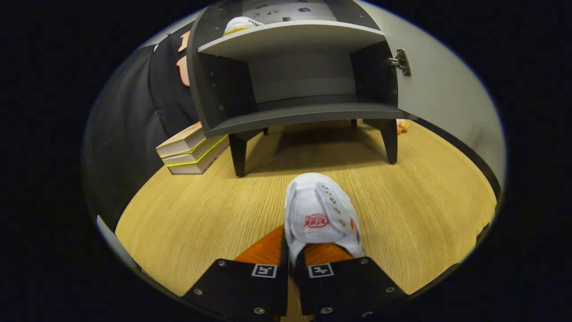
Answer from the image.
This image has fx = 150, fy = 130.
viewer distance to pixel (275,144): 0.39 m
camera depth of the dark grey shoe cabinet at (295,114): 0.18 m
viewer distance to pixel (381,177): 0.22 m
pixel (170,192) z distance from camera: 0.27 m
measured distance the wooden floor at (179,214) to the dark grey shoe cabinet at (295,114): 0.28 m
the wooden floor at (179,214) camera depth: 0.20 m
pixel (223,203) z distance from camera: 0.22 m
